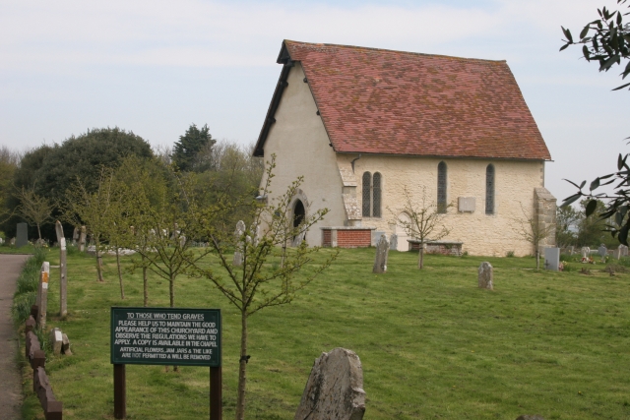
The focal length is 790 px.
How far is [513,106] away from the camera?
129ft

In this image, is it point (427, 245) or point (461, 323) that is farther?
point (427, 245)

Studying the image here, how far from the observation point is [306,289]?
19.8 metres

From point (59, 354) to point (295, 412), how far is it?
15.0 feet

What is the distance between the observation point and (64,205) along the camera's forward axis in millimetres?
45250

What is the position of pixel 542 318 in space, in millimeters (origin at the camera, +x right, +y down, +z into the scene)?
(4913, 2334, 17078)

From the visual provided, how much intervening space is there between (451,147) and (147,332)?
28.8 meters

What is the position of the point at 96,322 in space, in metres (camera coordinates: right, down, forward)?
(-4.11, 2.11, 14.92)

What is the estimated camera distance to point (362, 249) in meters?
31.7

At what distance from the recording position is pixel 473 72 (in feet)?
132

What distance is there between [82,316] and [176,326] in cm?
748

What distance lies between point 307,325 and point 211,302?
281 cm

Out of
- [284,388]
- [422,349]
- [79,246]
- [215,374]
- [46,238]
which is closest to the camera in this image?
[215,374]

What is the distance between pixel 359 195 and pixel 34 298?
66.5 feet

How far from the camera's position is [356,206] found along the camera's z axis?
33.7m

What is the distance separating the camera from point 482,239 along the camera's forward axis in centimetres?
3756

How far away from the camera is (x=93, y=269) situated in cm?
2362

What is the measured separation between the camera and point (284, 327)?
1502 centimetres

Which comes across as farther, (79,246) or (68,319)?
(79,246)

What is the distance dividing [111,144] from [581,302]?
33.9 metres

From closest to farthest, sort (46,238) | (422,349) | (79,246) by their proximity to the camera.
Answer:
1. (422,349)
2. (79,246)
3. (46,238)

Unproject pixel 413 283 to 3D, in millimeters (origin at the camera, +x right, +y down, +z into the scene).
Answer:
(2677, 1998, 21438)

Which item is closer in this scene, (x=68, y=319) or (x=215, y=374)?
(x=215, y=374)
